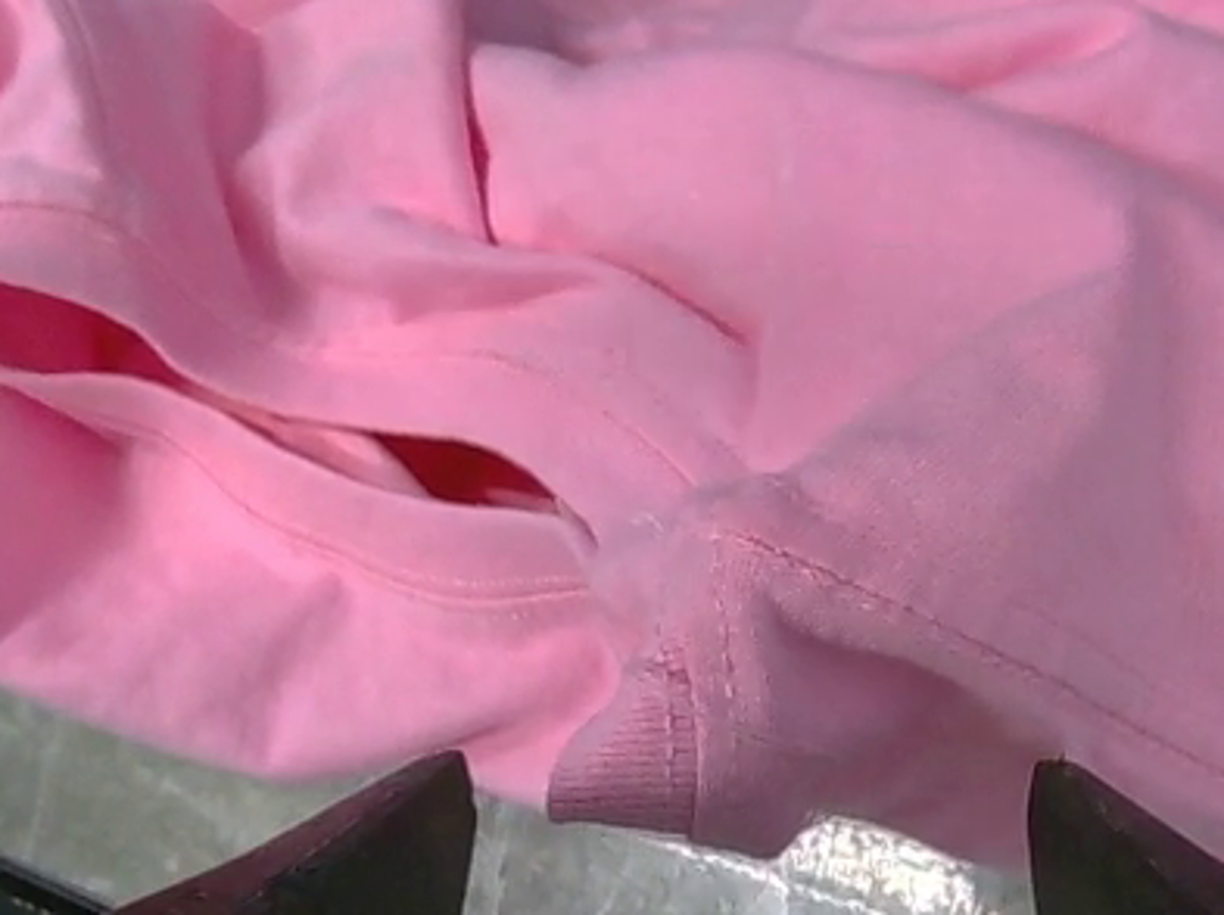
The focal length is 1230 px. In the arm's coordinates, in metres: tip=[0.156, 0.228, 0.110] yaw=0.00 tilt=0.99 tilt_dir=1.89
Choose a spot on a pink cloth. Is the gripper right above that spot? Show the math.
Pink cloth: at (882, 303)
Going straight down, the gripper lands at: (744, 793)
Offset right in the image ≈ 0.012 m
Offset up in the image ≈ 0.064 m
Image right, in the arm's axes = (cos(yaw), sin(yaw)) = (cos(0.00), sin(0.00)) = (1.000, 0.000)
Image up, in the arm's axes = (-sin(yaw), cos(yaw)) = (0.000, 1.000)
Move = offset right × image right + offset up × image up = 0.012 × (1.000, 0.000) + 0.064 × (0.000, 1.000) = (0.012, 0.064) m
Goal = tip + move = (0.156, 0.228) + (0.012, 0.064) = (0.168, 0.292) m
Length of the move = √(0.012² + 0.064²) = 0.065 m
Lined up (within 0.02 m)? 0.065 ≥ 0.02, so no
